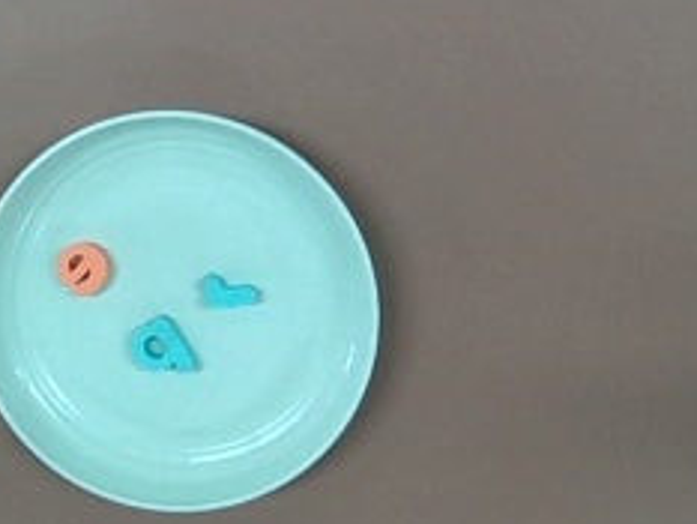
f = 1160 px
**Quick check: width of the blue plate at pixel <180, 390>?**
Best guess: 19.8 centimetres.

